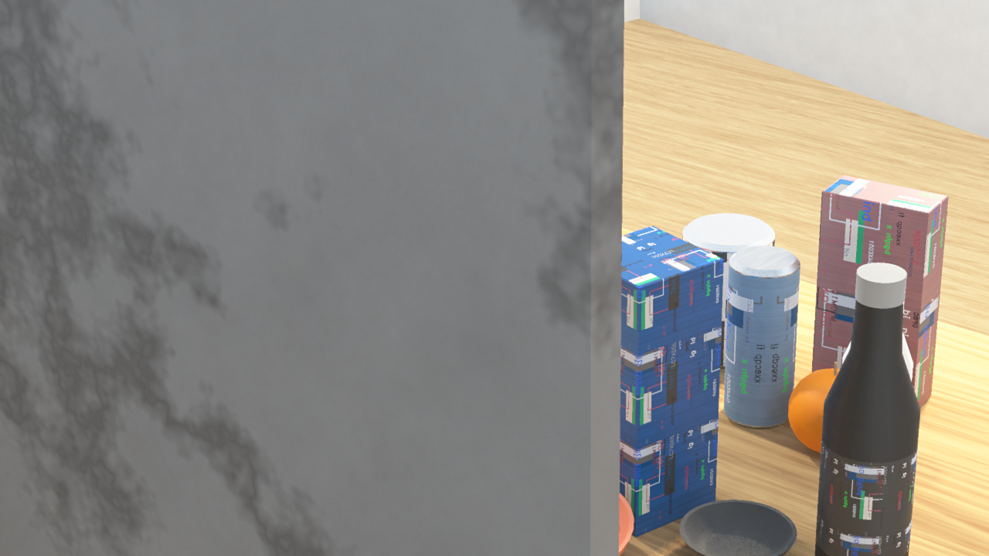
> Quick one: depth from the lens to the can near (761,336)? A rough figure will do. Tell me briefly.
Approximately 5 ft.
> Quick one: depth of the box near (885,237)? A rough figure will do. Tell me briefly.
Approximately 5 ft.
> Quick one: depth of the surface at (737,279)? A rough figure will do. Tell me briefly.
Approximately 5 ft.
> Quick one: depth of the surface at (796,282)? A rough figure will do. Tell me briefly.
Approximately 5 ft.
